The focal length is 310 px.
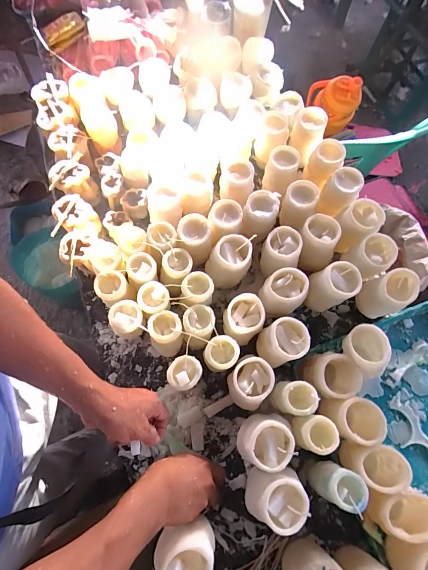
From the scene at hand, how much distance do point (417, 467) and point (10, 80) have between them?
1732 mm

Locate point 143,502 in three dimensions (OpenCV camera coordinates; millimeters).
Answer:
(-84, 261, 374)

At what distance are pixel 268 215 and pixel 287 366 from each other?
10.96 inches

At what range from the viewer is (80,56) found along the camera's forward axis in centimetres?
75.6

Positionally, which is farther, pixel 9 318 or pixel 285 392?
pixel 285 392

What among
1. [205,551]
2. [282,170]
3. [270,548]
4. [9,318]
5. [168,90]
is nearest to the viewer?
[9,318]

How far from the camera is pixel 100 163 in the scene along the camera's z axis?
0.62 metres

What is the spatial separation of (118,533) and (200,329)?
0.27 metres

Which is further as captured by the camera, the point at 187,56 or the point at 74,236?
the point at 187,56

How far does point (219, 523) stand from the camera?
49.0cm

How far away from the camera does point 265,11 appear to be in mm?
745

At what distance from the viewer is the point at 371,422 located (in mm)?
483

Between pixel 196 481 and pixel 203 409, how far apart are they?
0.394ft

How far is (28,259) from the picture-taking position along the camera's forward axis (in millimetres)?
1064

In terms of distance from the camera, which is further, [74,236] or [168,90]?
[168,90]

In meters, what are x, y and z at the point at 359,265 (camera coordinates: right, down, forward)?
(0.252, -0.033, 0.541)

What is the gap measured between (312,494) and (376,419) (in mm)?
161

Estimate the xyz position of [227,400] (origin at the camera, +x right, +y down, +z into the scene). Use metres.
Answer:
(0.024, 0.201, 0.543)

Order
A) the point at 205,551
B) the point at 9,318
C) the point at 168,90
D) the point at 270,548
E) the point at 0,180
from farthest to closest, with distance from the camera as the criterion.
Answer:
the point at 0,180 → the point at 168,90 → the point at 270,548 → the point at 205,551 → the point at 9,318

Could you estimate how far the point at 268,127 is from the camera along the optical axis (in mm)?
602

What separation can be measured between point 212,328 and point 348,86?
0.82 meters

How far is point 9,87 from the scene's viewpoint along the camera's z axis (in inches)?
48.03

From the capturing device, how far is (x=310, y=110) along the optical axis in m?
0.62
